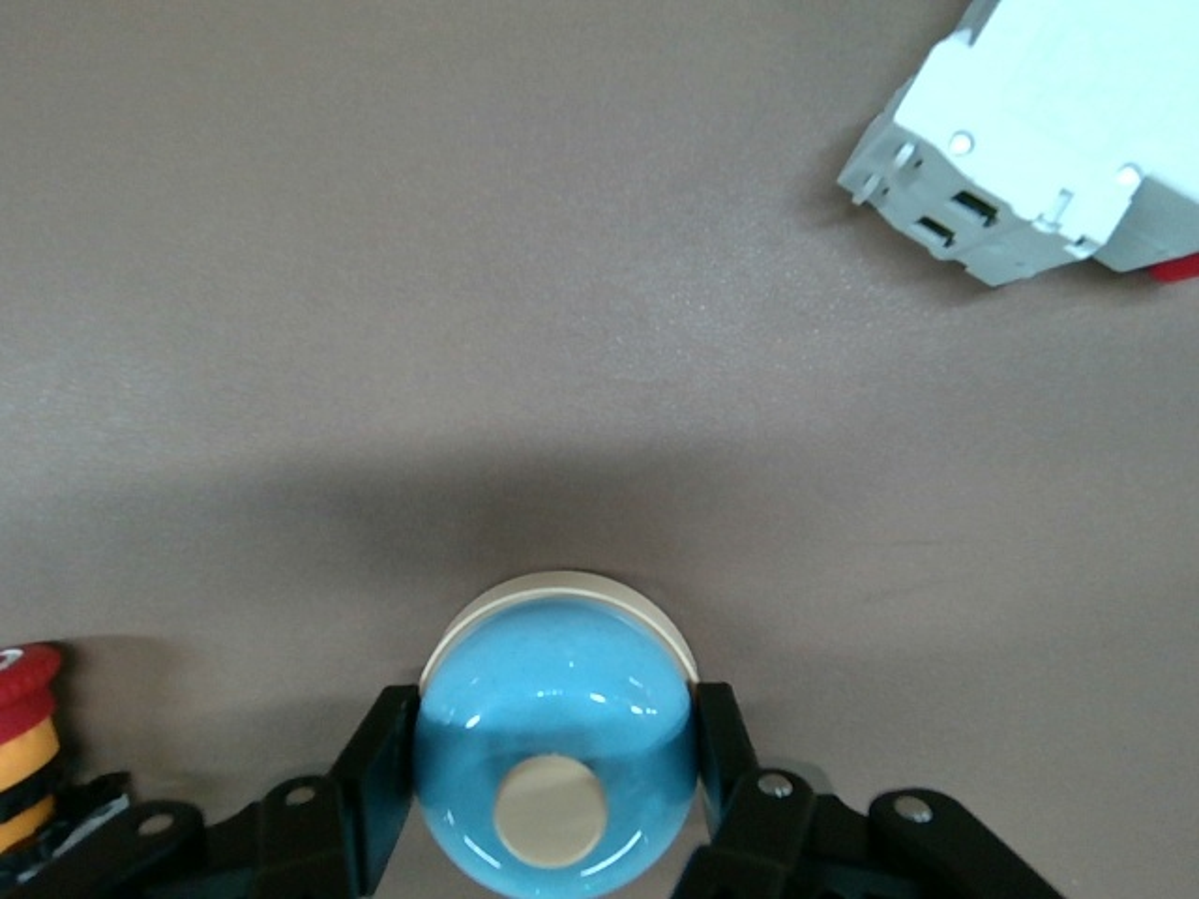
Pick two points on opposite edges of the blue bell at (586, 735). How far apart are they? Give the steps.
Physical size ≈ 5.3 cm
Edge pixels: (416, 735), (694, 735)
Size in pixels = 694 − 416 = 278 px
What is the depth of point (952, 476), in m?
0.160
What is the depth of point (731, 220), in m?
0.158
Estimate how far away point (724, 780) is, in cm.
12.1
